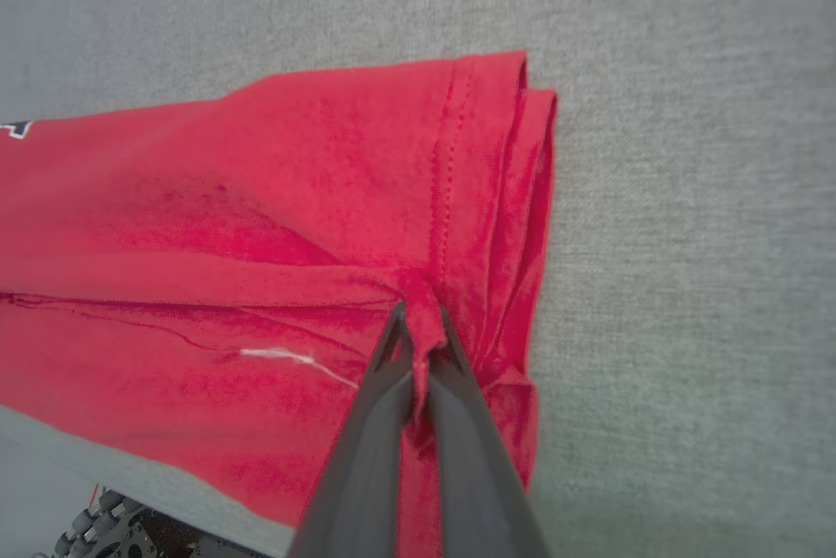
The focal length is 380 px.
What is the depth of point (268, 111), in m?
0.119
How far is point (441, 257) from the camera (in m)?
0.100
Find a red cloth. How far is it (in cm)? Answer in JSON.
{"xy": [190, 242], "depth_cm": 13.9}
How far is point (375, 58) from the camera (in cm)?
12.3
